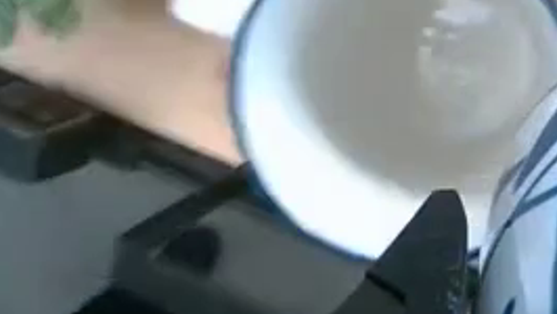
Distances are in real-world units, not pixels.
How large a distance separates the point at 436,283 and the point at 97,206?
1.207ft

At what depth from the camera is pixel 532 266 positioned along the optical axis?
0.070 m

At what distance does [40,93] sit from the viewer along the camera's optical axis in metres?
0.369

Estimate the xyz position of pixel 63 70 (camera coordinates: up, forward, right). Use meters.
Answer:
(0.046, 0.376, -0.107)

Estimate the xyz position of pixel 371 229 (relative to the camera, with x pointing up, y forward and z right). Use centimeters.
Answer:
(-1.8, 17.5, 2.4)

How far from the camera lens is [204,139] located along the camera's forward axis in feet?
1.172

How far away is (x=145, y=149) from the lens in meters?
0.370

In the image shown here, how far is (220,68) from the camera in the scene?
0.345 metres

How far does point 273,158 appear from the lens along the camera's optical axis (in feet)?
0.587

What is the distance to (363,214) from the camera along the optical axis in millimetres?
176

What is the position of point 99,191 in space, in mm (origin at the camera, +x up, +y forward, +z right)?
(-18, 415, -97)

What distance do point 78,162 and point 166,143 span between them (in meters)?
0.041

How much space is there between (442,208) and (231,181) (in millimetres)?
258

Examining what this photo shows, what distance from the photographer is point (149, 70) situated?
1.178ft

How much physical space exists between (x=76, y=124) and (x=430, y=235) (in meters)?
0.290

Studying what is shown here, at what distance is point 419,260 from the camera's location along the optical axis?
78 millimetres
